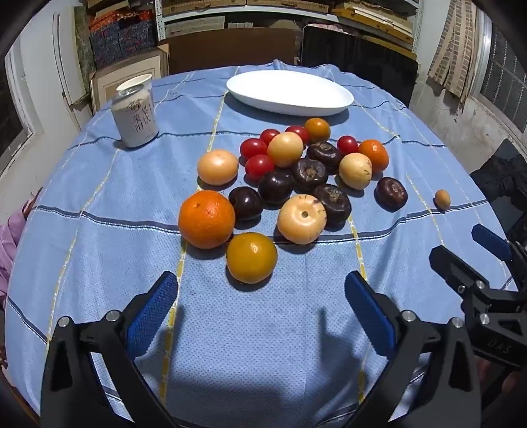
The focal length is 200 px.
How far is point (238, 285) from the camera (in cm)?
15.1
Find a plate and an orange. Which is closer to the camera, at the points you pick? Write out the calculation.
Plate: pixel (277, 91), depth ~ 37.9 cm
Orange: pixel (206, 222), depth ~ 14.2 cm
Comparison: 14.2 < 37.9
Answer: orange
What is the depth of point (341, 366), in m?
0.110
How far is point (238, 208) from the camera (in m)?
0.172
